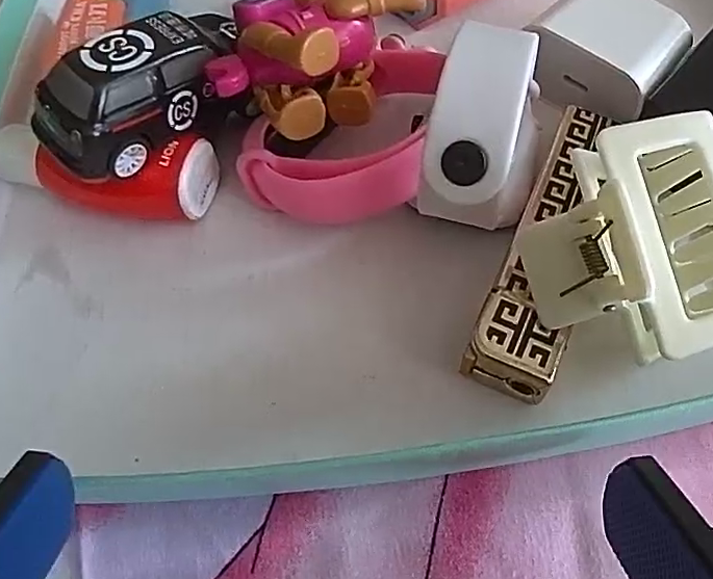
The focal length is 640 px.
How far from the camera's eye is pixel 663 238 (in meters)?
0.125

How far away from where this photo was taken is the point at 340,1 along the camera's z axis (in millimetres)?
150

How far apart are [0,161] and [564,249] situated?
0.538 ft

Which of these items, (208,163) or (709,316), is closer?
(709,316)

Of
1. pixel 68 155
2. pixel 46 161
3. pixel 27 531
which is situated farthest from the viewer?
pixel 46 161

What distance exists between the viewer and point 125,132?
0.482ft

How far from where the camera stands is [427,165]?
133 millimetres

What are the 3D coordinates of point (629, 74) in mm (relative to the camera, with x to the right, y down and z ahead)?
(75, -58, 157)

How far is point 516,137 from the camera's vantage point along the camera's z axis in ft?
0.426

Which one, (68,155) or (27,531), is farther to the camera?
(68,155)

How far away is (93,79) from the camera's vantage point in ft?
0.452

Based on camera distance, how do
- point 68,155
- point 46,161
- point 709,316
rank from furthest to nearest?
point 46,161, point 68,155, point 709,316

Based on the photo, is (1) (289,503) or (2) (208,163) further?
(2) (208,163)

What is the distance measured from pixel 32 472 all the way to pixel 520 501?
0.102m

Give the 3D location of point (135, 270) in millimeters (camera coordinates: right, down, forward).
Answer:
(-61, -5, 169)

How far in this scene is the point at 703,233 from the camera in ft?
0.408

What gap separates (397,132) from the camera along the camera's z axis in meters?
0.187

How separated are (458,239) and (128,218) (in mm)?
94

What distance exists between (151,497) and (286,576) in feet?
0.113

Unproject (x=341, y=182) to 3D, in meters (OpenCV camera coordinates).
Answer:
(-0.003, -0.025, 0.149)

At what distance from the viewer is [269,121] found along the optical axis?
0.537 ft

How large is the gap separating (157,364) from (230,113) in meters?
0.073

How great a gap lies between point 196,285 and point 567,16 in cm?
13.1
